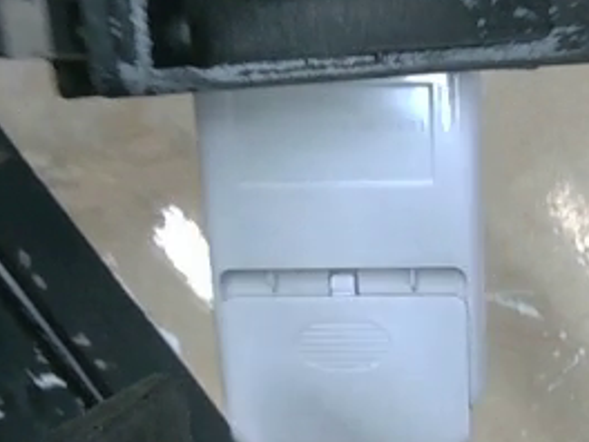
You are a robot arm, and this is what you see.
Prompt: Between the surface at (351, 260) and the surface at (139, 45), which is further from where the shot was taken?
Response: The surface at (351, 260).

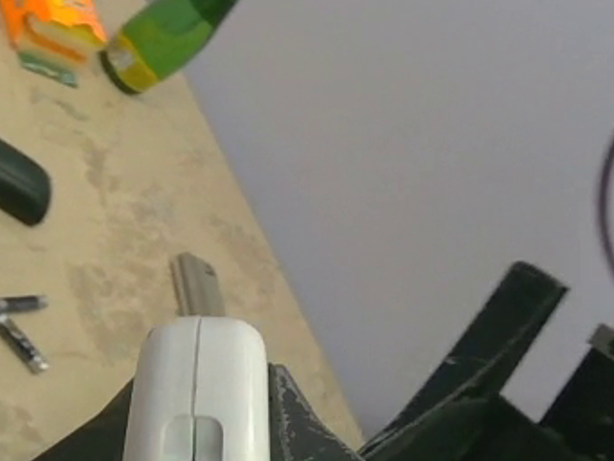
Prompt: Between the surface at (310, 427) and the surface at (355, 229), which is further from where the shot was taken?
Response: The surface at (355, 229).

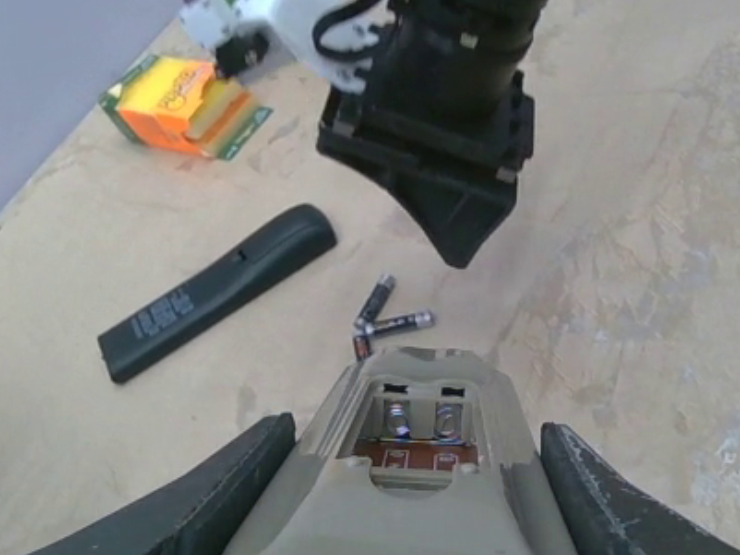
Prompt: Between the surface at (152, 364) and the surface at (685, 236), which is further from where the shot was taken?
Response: The surface at (152, 364).

